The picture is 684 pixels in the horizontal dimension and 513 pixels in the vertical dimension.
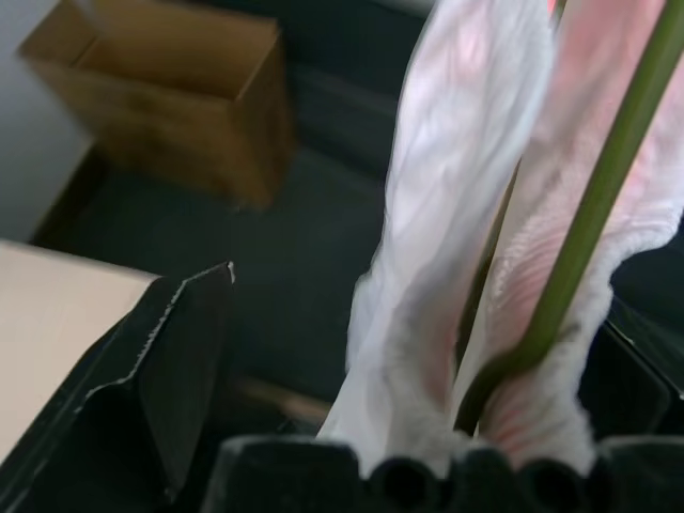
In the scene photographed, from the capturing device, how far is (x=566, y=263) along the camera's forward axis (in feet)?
0.214

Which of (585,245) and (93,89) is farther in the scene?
(93,89)

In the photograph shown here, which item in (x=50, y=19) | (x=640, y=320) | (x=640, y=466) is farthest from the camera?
(x=50, y=19)

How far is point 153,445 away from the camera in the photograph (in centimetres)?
6.4

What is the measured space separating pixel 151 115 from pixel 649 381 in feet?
3.242

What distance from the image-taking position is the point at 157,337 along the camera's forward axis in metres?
0.065

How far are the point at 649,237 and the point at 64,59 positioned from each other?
112.4 cm

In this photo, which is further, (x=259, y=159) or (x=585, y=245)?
(x=259, y=159)

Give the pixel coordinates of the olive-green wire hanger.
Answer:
(597,192)

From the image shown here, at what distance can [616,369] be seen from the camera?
0.067 meters

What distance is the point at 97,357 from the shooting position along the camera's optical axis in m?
0.063

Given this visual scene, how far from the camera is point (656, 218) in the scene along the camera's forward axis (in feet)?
0.237

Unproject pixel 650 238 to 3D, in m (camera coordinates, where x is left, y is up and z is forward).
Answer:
(-0.054, 0.003, 0.072)

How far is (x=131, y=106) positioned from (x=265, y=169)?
0.306 meters

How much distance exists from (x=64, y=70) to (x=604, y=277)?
1.068 meters

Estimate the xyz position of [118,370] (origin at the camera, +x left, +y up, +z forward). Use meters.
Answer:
(0.031, -0.017, 0.060)

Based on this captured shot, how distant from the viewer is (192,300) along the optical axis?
7.8 cm

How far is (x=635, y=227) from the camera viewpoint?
0.234 feet
